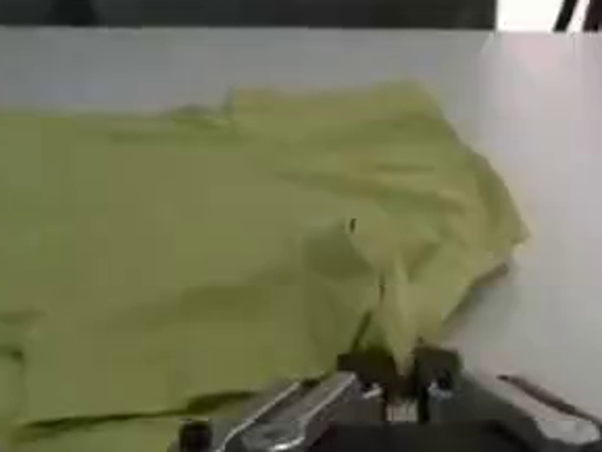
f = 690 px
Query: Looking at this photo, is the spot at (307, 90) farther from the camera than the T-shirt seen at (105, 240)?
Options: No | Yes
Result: Yes
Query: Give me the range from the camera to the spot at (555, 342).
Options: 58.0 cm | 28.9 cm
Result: 28.9 cm
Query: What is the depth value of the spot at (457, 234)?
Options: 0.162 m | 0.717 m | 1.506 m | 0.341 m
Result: 0.341 m
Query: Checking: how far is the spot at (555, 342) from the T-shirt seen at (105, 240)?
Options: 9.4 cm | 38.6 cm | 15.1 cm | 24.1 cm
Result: 24.1 cm
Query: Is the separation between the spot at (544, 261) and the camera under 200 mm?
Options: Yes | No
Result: No
